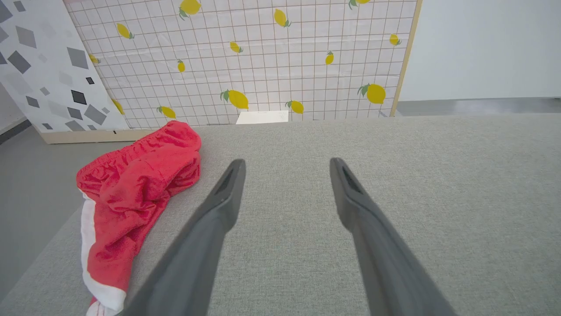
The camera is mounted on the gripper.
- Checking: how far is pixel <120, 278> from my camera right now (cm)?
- 19.0 centimetres.
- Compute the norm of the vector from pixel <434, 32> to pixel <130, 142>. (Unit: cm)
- 153.8 centimetres.
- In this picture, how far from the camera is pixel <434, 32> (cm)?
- 91.7 centimetres.
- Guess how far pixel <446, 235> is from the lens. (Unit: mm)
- 216 millimetres.
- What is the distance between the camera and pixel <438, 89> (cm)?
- 106.9 centimetres.
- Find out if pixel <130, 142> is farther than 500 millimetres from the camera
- Yes.
